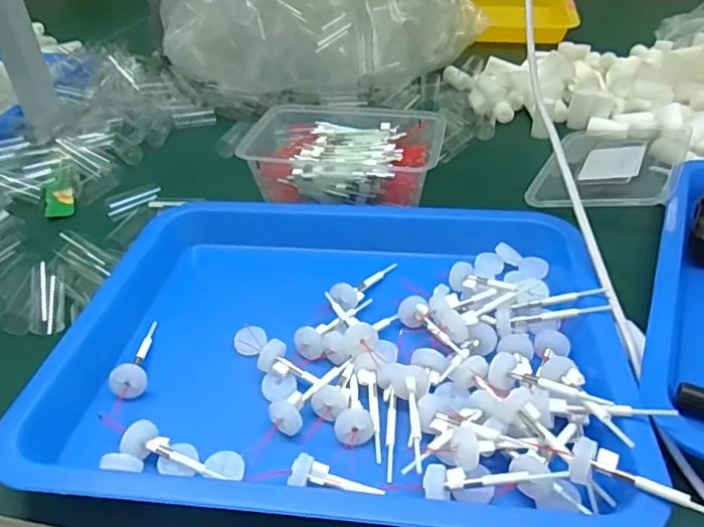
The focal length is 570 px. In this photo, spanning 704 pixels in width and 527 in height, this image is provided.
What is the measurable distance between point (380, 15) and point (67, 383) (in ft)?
1.710

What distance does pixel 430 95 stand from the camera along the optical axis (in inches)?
26.42

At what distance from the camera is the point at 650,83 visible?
0.636 m

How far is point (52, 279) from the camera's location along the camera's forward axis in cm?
41.8

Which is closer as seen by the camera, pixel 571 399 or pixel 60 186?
pixel 571 399

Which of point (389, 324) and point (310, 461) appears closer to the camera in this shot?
point (310, 461)

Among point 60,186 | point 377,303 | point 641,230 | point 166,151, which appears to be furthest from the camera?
point 166,151

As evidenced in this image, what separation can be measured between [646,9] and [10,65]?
92.7 cm

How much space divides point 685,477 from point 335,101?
547mm

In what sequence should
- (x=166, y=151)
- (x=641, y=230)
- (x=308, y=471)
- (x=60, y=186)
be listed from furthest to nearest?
(x=166, y=151) > (x=60, y=186) > (x=641, y=230) > (x=308, y=471)

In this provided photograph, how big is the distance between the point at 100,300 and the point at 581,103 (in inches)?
20.76

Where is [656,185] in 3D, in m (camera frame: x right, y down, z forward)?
(0.251, -0.064, 0.469)

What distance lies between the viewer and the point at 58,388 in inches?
12.87

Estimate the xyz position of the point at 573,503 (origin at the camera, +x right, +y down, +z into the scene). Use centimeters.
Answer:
(10.4, 11.3, 26.7)

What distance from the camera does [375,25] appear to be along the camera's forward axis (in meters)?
0.659

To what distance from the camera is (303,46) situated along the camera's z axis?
64.5 centimetres

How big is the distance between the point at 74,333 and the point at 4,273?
0.141m

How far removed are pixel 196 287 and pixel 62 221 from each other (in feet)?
0.549

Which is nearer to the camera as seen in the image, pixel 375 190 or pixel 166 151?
pixel 375 190

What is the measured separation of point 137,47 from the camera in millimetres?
1007

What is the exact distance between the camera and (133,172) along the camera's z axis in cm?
59.4

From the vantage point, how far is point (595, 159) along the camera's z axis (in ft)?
1.781

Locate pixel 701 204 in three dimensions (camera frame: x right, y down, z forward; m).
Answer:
(0.282, -0.047, 0.459)
